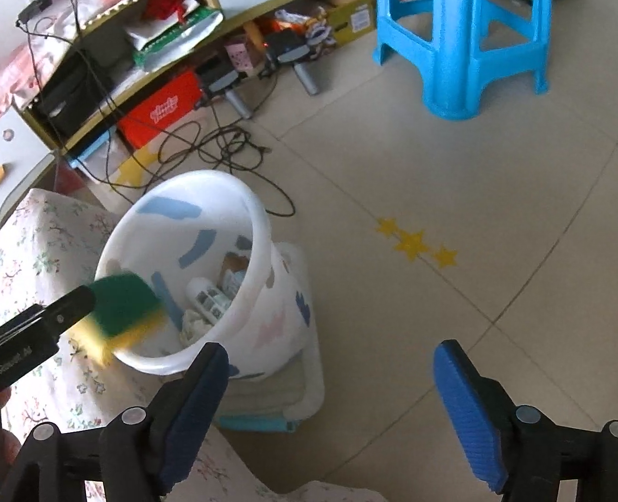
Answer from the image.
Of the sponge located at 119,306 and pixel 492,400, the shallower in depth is pixel 492,400.
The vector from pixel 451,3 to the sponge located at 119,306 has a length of 69.1 centimeters.
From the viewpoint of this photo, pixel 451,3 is 44.7 centimeters away.
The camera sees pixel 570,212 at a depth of 49.3 centimeters.
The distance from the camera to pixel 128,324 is 23.7 centimeters.
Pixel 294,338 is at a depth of 34.6 centimeters.
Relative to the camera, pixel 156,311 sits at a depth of 26.9 centimeters.
